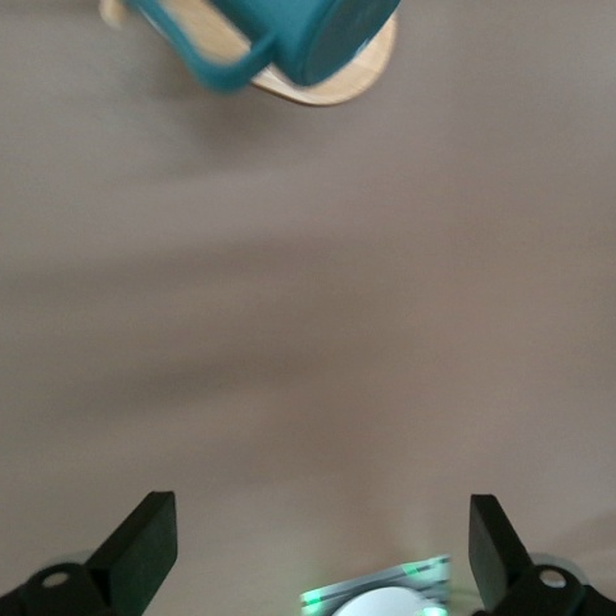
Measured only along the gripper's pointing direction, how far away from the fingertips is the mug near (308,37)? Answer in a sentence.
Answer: Moving straight along its axis, the tool tip reaches the level of the mug near (308,37) after 10.6 centimeters.
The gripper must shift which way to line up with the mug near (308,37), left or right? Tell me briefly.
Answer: The mug near (308,37) lies to the gripper's left.
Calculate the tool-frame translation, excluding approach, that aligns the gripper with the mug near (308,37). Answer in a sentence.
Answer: Move the gripper 1.5 centimeters to the left and 19.5 centimeters up.
